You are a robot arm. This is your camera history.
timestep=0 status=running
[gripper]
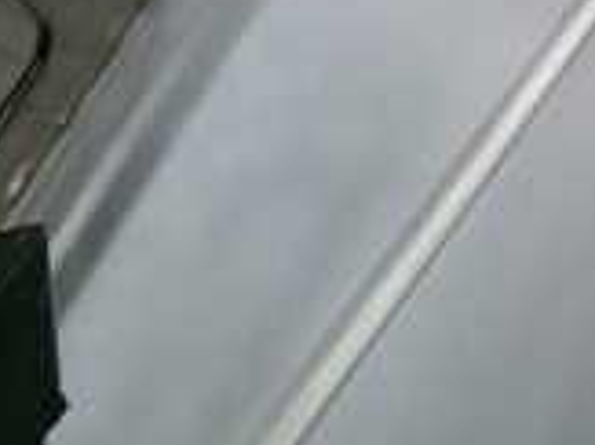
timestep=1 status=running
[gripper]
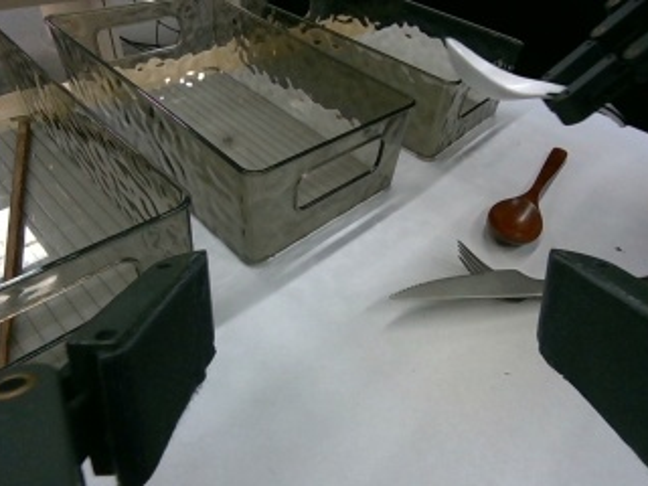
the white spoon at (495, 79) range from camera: 24 cm
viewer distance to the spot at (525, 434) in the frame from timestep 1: 23 cm
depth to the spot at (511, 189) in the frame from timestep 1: 38 cm
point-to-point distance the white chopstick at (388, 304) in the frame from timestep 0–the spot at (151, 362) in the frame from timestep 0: 5 cm
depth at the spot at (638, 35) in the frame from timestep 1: 25 cm
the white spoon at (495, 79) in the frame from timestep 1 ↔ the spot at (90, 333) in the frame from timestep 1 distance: 24 cm
